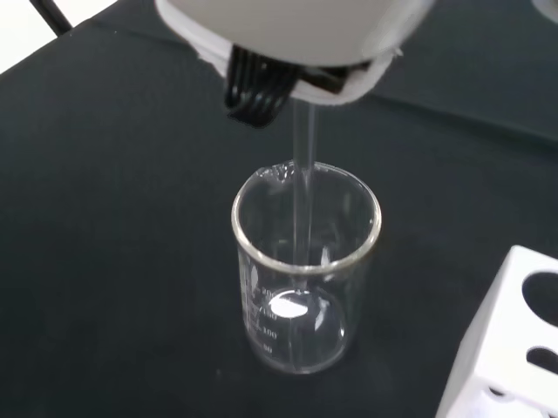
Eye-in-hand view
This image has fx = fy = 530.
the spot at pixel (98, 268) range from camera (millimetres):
339
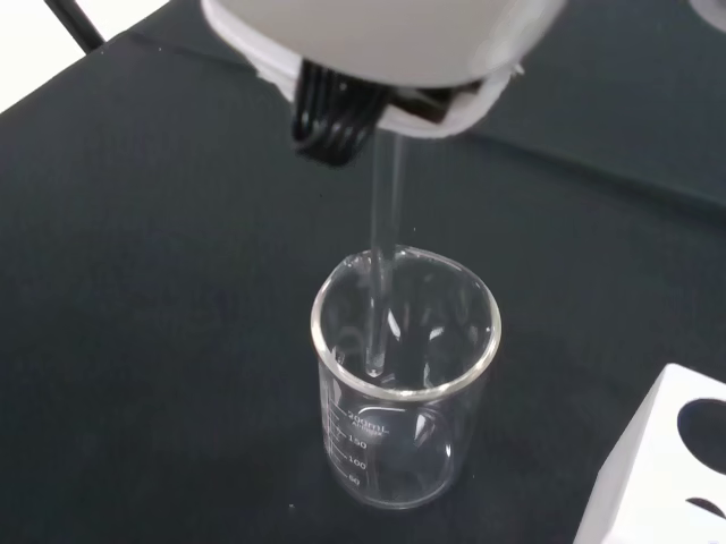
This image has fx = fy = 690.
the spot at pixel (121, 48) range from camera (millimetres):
548
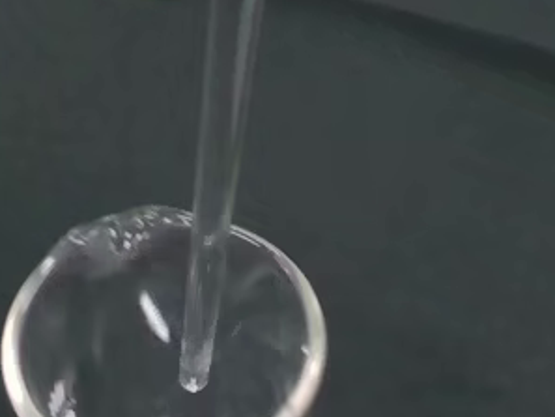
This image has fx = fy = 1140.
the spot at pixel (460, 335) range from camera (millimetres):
362
